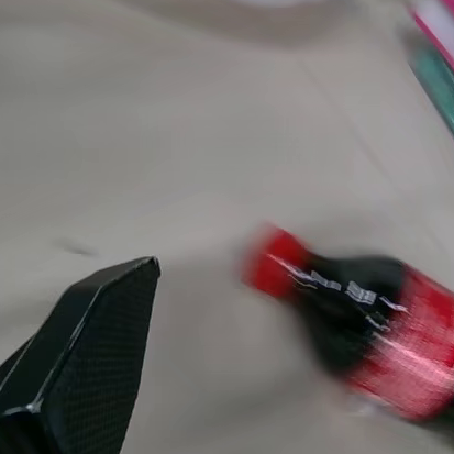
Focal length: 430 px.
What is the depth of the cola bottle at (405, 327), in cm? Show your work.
Physical span ~ 5.7 cm
Opposite edges: (365, 395), (433, 281)
Span in the image = sqrt((433 - 365)**2 + (395 - 281)**2) = 133 px
Depth = focal length * physical span / span in the image = 430 * 5.7 / 133 = 18.4 cm
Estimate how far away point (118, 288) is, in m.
0.079
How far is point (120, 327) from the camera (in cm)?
7.9
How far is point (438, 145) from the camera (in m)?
0.349
